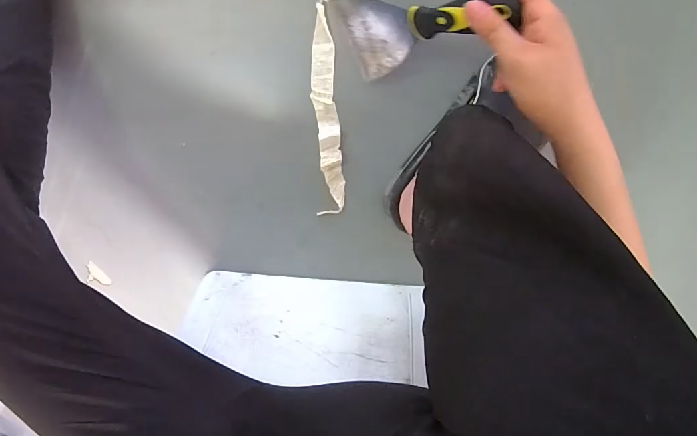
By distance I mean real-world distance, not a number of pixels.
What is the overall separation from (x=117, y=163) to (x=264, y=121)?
9.36 inches

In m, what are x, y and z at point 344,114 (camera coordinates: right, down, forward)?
(-0.002, -0.120, 0.473)

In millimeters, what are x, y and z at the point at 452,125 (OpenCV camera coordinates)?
(89, -76, 332)

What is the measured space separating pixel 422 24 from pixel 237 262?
44.0 centimetres

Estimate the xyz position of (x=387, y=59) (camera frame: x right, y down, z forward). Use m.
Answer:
(0.045, -0.157, 0.390)

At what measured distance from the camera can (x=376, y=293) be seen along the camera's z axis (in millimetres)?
587

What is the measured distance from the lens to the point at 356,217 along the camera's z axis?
0.55m

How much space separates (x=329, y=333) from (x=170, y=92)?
0.37m

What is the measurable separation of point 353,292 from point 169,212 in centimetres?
29.7

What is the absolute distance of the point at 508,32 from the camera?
0.26 m

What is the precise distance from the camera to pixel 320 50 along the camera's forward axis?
43.0cm

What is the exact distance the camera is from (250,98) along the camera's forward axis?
18.45 inches

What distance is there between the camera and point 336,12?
1.313ft

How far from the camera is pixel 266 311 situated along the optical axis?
0.55 metres

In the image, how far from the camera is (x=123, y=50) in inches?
16.74

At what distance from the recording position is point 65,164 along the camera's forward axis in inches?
20.63
